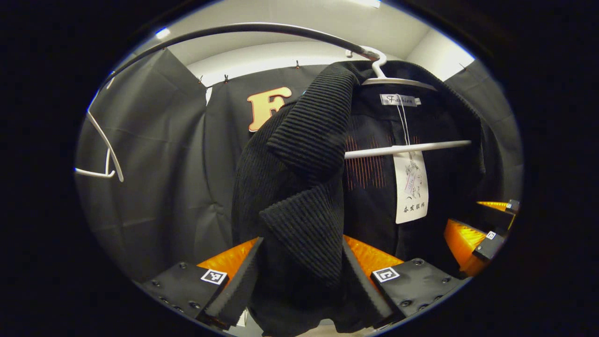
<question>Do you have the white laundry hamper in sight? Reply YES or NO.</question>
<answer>NO</answer>
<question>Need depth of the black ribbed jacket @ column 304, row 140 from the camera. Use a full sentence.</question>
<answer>Measured from the camera, the black ribbed jacket @ column 304, row 140 is 3.5 in away.</answer>
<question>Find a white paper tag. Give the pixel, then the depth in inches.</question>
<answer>column 412, row 187, 4.9 in</answer>
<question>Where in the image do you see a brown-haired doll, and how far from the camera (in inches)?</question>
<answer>No brown-haired doll in view, so I can't say.</answer>
